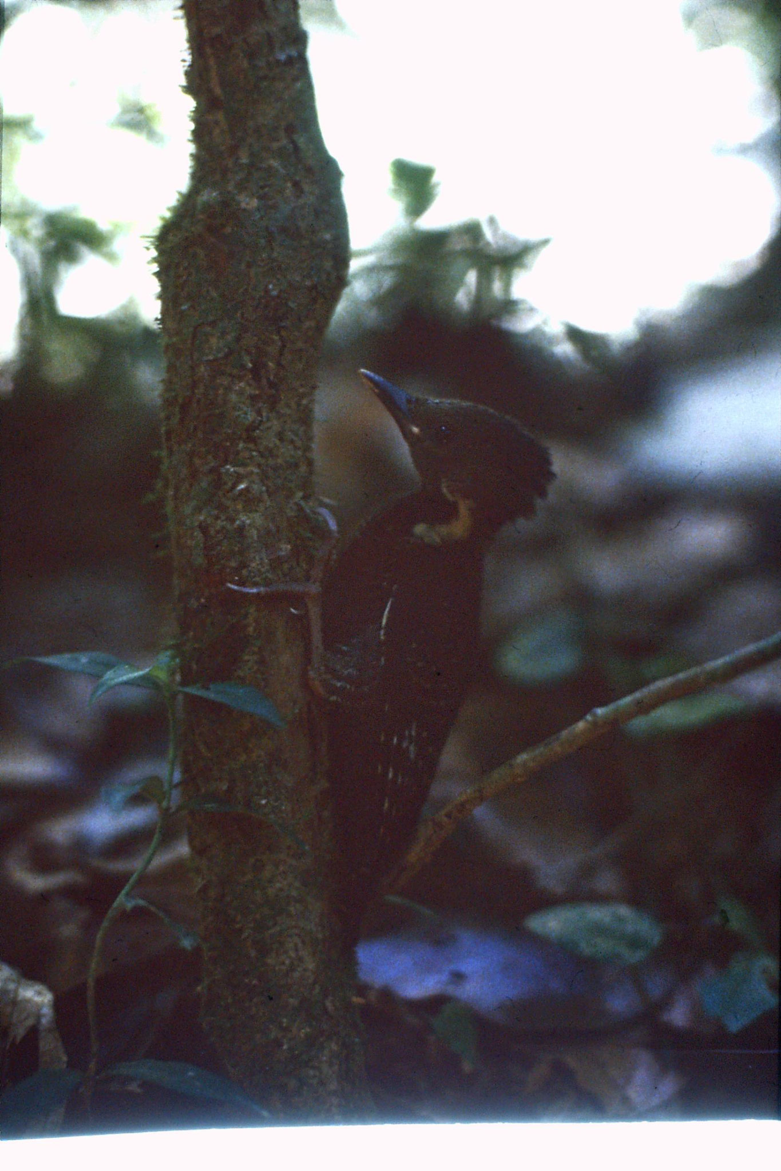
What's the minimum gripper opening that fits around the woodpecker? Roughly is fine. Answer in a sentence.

It's about 0.06 meters across.

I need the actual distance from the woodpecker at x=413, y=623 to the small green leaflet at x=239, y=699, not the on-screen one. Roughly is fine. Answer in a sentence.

It's about 0.07 meters.

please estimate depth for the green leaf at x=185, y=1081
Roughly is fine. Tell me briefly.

0.36 meters from the camera.

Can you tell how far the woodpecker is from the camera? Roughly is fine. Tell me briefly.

0.42 meters or so.

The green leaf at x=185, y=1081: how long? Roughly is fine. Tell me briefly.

Maybe 0.05 meters.

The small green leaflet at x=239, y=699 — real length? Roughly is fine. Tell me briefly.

About 0.03 meters.

